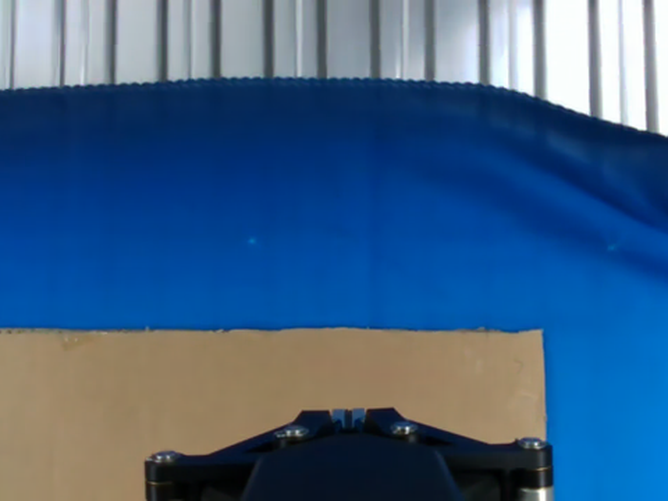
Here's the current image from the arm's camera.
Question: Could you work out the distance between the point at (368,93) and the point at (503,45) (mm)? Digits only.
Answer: 106

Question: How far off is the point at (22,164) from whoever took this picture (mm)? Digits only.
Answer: 483

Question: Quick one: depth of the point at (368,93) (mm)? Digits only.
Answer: 467

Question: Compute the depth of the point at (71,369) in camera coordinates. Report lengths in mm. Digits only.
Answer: 470

